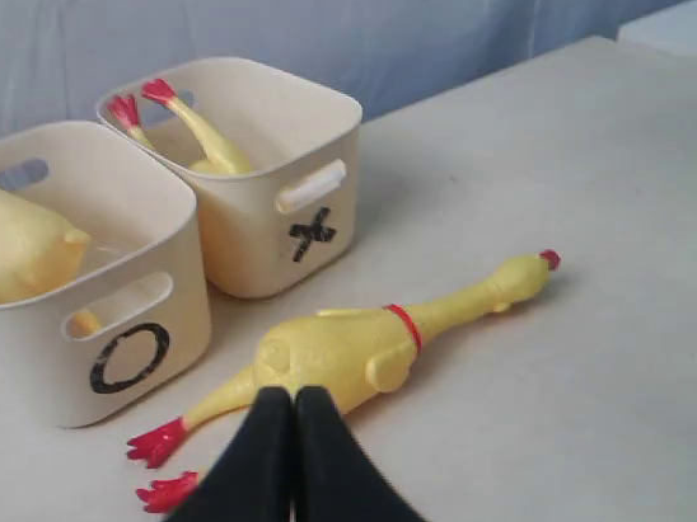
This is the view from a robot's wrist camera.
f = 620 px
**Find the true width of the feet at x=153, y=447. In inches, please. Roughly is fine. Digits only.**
1

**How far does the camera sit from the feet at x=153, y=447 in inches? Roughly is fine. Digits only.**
18

